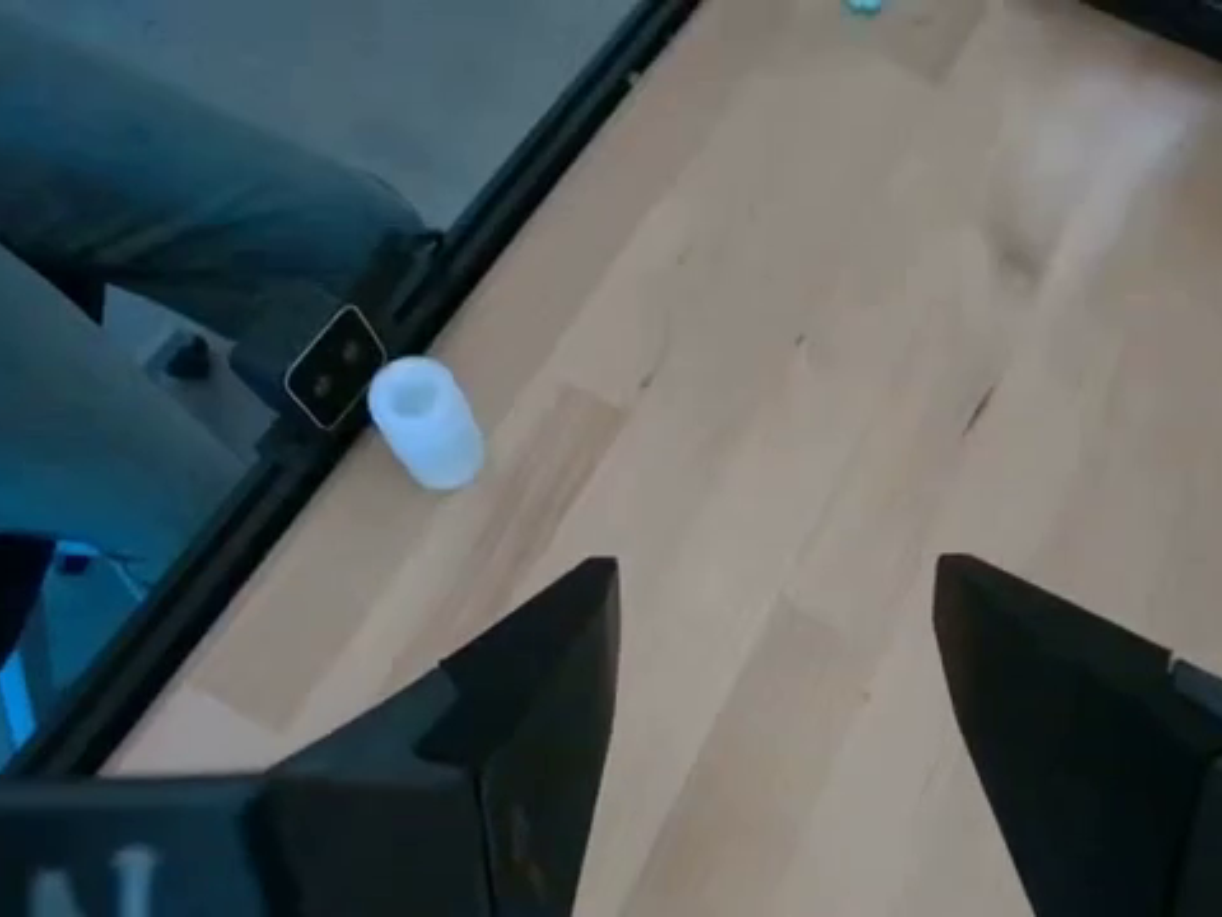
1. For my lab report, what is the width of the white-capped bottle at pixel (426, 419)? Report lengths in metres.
0.032 metres
